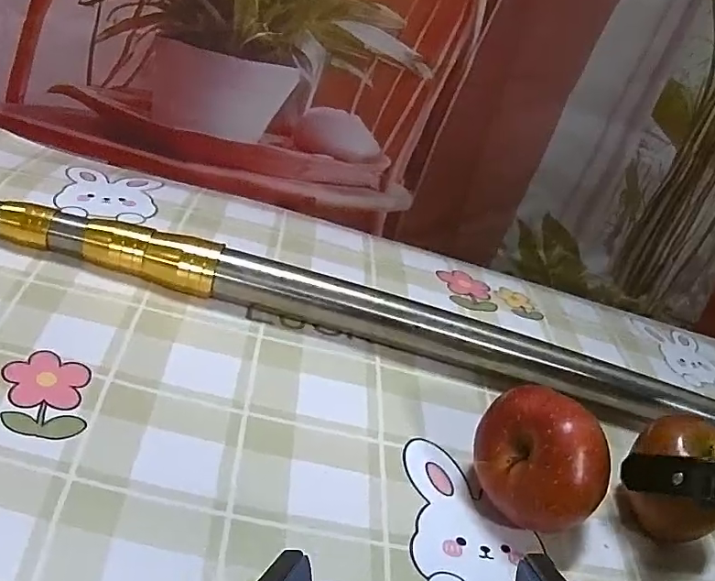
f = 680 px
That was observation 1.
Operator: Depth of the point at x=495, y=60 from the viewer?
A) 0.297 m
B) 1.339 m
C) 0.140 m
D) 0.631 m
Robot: D
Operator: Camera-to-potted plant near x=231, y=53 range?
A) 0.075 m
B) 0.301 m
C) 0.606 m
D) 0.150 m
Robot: C
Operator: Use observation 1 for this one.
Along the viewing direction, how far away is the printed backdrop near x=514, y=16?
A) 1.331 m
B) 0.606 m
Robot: B
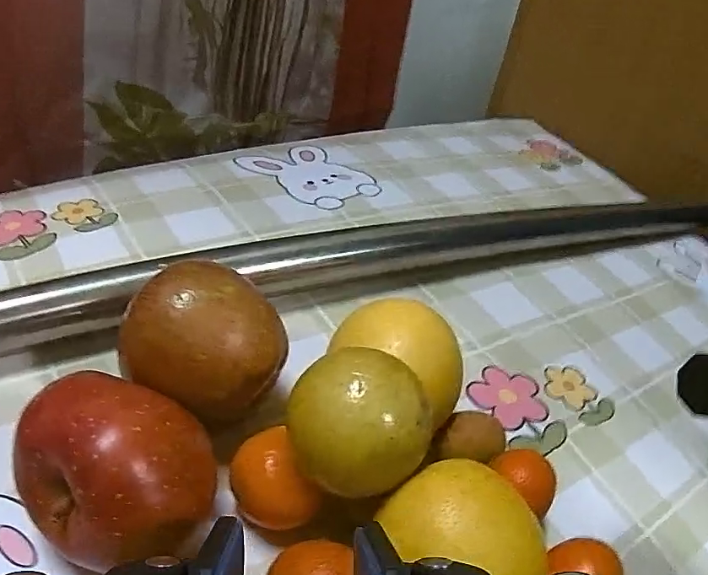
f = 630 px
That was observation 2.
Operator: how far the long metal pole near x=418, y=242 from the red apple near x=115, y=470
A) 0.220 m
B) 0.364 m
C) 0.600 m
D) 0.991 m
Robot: A
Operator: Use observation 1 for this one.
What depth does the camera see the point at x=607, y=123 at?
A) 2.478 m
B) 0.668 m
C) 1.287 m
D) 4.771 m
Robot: B
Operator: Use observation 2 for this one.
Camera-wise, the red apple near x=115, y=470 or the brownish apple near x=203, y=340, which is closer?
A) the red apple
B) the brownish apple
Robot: A
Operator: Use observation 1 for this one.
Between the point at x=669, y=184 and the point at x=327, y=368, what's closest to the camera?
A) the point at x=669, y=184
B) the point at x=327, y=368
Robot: B
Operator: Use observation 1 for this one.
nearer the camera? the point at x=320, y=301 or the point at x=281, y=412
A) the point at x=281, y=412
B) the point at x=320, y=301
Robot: A
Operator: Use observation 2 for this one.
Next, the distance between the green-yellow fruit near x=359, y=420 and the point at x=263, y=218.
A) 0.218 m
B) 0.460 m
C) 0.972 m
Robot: A
